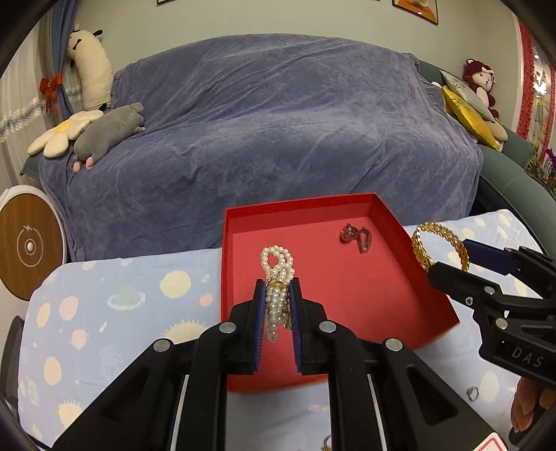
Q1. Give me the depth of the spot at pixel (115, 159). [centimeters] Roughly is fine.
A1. 65cm

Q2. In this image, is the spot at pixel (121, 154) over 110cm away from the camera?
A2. no

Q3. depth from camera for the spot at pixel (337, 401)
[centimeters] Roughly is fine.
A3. 5cm

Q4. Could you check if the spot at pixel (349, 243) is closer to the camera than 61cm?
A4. yes

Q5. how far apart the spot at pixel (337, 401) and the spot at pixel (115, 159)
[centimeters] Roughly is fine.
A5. 98cm

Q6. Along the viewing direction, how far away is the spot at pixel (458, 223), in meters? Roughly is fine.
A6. 0.34m

